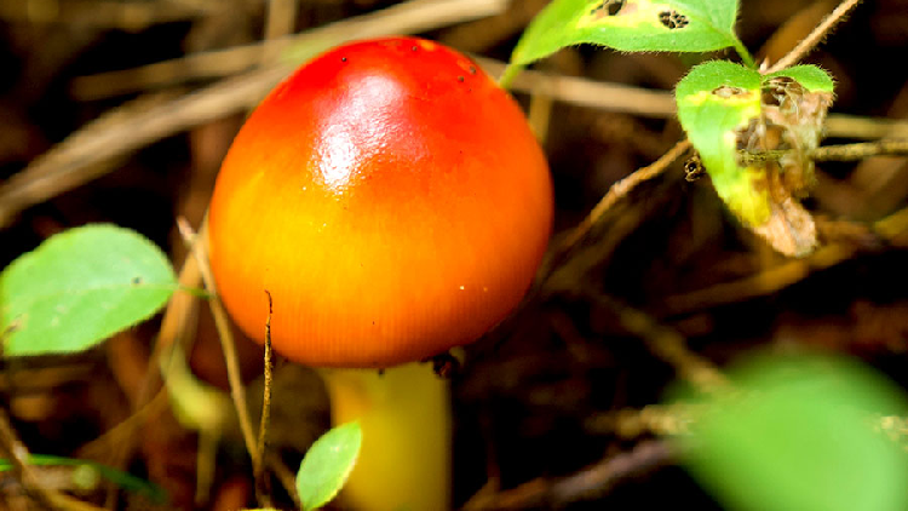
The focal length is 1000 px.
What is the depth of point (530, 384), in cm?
21.5
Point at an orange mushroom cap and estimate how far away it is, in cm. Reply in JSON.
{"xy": [379, 207], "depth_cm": 13.6}
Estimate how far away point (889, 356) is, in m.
0.196
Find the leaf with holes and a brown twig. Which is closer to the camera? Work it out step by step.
Leaf with holes: at (758, 143), depth ≈ 13.0 cm
Brown twig: at (223, 336), depth ≈ 17.6 cm
Comparison: 13.0 < 17.6
Closer to the camera: leaf with holes
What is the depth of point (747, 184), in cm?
12.2
